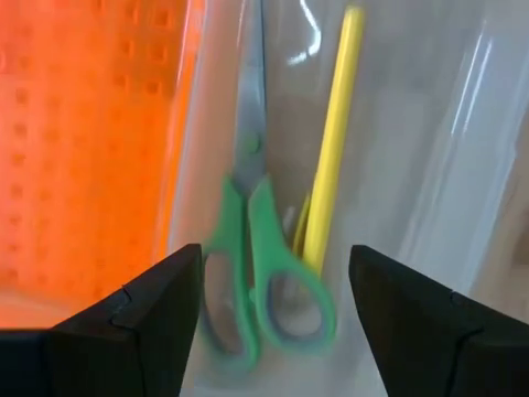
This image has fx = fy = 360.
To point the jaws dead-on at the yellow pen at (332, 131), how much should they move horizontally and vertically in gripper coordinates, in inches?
The gripper should go 1 inch to the right and 1 inch up.
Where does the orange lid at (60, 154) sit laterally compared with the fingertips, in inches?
4 inches to the left.
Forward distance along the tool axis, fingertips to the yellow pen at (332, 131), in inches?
3 inches.
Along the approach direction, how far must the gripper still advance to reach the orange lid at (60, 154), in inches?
4 inches.
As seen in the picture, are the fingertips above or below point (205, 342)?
The fingertips appear above point (205, 342) in the picture.
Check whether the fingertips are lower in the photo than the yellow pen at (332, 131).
Yes.
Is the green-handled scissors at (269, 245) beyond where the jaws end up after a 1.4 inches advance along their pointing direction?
Yes.
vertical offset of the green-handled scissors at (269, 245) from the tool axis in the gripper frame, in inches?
You'd move 1 inch down.
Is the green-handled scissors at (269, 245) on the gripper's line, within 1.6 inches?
Yes.
